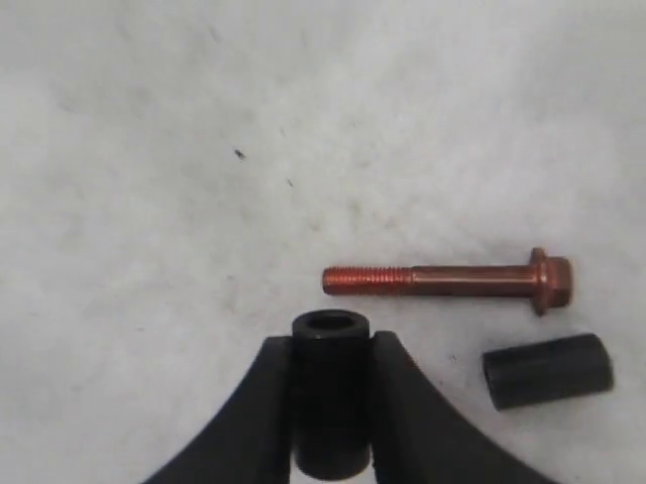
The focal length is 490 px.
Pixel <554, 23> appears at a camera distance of 0.122 m.
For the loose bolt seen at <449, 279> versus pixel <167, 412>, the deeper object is pixel <167, 412>.
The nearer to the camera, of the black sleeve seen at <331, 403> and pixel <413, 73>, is the black sleeve seen at <331, 403>.
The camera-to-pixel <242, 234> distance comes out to 0.144 m.
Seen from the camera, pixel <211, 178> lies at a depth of 0.140 m.
